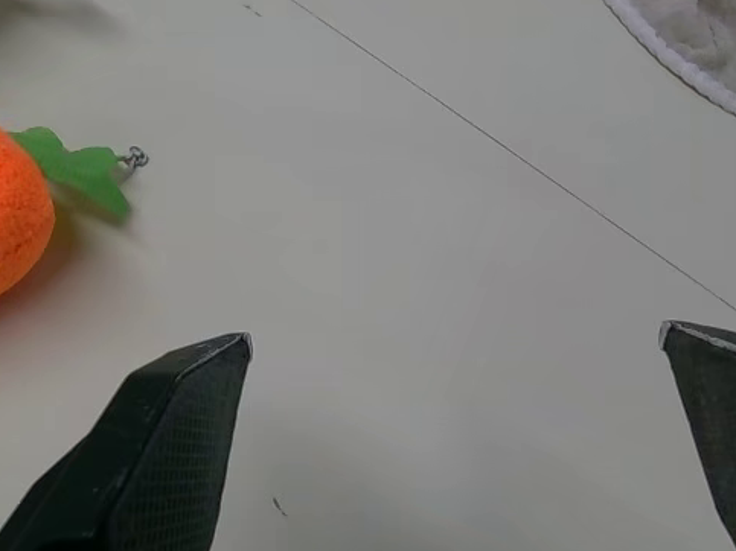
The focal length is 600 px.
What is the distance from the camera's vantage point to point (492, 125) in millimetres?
305

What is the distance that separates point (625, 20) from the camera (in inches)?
15.06

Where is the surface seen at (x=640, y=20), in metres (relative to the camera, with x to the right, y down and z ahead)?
(0.177, -0.166, 0.382)

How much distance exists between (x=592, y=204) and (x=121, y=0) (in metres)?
0.241

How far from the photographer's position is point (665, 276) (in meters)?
0.276

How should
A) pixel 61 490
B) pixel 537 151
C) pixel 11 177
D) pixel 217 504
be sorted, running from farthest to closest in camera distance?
pixel 537 151, pixel 11 177, pixel 217 504, pixel 61 490

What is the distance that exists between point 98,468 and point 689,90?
0.407 meters

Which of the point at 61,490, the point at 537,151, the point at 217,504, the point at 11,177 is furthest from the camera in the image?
the point at 537,151

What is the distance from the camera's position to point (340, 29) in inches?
12.37

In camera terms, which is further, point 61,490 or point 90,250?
point 90,250

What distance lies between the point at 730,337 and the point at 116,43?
266 mm

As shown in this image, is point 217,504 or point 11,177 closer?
point 217,504

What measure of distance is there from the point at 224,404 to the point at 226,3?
0.266 metres

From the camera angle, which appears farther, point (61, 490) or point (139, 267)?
point (139, 267)

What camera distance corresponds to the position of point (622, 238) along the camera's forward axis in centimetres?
28.4

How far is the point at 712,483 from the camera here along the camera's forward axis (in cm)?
8.5

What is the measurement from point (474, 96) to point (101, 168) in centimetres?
18.5

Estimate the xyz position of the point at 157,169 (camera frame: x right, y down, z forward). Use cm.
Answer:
(-7.9, -4.0, 23.1)

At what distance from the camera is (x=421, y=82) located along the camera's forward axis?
308mm

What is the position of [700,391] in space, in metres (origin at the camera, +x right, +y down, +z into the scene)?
(0.051, 0.018, 0.088)

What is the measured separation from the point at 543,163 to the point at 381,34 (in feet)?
0.361

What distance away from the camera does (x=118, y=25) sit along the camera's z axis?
0.272 metres

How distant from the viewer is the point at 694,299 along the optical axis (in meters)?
0.272
